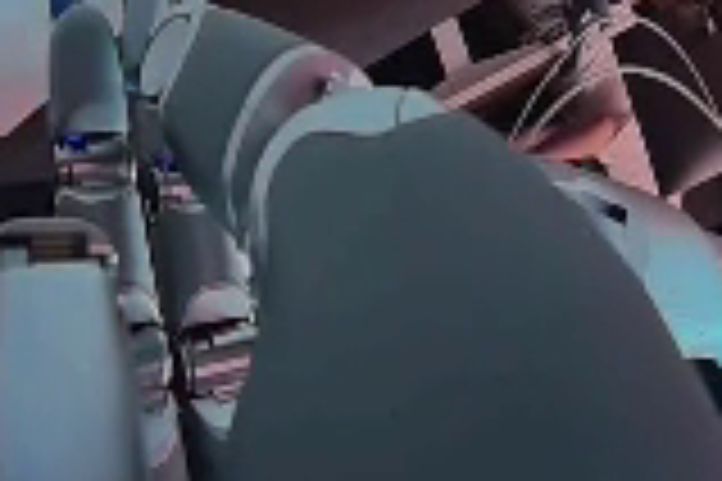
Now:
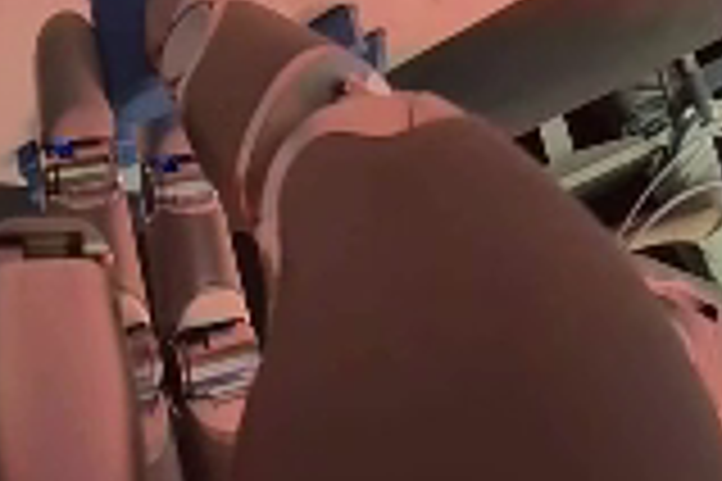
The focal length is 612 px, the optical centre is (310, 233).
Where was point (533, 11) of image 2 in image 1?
out of view
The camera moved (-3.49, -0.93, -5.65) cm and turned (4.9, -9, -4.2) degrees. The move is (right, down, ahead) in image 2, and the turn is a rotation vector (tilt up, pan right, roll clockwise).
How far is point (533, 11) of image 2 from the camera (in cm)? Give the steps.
Match in image 1: out of view, so can't triangulate
Depth ≈ 35.9 cm
